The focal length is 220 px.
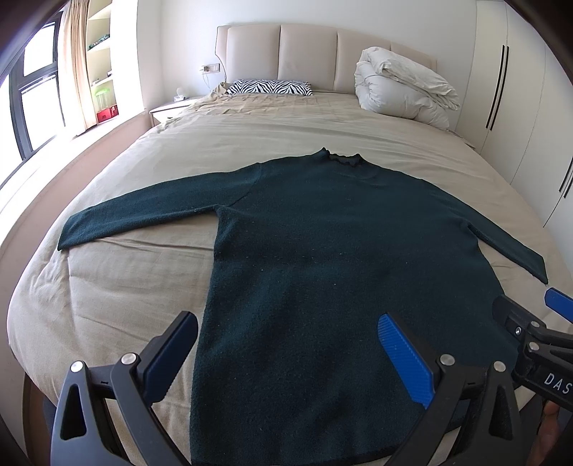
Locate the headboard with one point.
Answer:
[308, 54]

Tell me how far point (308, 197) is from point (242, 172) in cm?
15.5

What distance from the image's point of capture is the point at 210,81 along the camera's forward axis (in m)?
1.484

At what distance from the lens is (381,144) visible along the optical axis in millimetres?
641

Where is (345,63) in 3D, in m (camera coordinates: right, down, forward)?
(0.470, -1.479, 1.259)

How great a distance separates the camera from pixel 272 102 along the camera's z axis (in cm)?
100.6

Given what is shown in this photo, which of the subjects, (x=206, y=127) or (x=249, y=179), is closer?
(x=249, y=179)

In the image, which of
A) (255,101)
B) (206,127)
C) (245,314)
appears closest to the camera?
(245,314)

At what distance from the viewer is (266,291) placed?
242 millimetres

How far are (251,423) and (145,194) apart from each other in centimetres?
43.1

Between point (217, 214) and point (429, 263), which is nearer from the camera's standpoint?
point (429, 263)

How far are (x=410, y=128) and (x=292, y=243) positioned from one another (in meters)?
1.048

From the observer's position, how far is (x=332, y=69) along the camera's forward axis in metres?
1.318

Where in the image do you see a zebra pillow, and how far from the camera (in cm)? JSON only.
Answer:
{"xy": [270, 87], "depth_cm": 123.9}

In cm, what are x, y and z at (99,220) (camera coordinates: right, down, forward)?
(-36.9, -5.3, 31.4)

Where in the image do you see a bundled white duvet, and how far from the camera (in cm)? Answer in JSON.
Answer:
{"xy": [405, 86], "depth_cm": 88.0}

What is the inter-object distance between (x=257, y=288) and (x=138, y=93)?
2.155 m

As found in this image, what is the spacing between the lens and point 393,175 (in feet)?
1.484

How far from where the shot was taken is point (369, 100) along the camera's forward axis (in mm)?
1063

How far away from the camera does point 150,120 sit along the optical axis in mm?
1399
